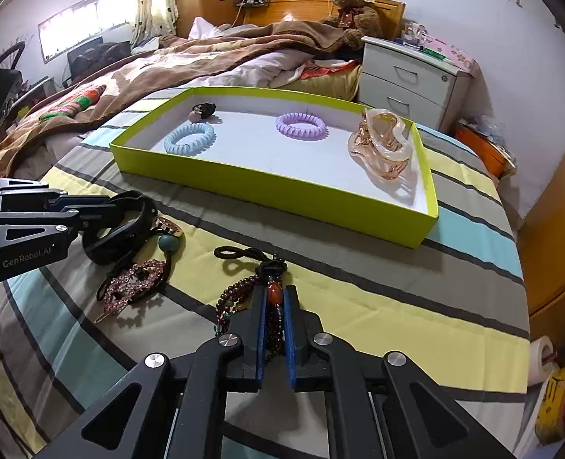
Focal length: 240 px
Report the depth value at the brown blanket at pixel (197, 63). A rough figure will do. Tell me briefly.
72 cm, roughly.
What's the additional depth of the white nightstand at pixel (409, 79) compared with the point at (202, 199)? A rough figure will do. Answer in a sentence.
That's about 49 cm.
Is it the point at (122, 303) or the point at (205, 180) that's farther from the camera? Answer in a sentence.
The point at (205, 180) is more distant.
Report the depth value at the point at (428, 201). A rough figure will do. Tell me briefly.
Approximately 14 cm.
Distance between the brown blanket at pixel (197, 63) and the white nightstand at pixel (409, 79) please
A rough figure will do. Answer in a sentence.
That's roughly 81 cm.
Pick the nearer of the point at (254, 353) and the point at (317, 305). Tell me briefly.
Closer: the point at (254, 353)
How far is the point at (396, 307) from me, looking through this camera? A rough figure will do. Answer in a sentence.
The camera is 12 cm from the point at (396, 307).
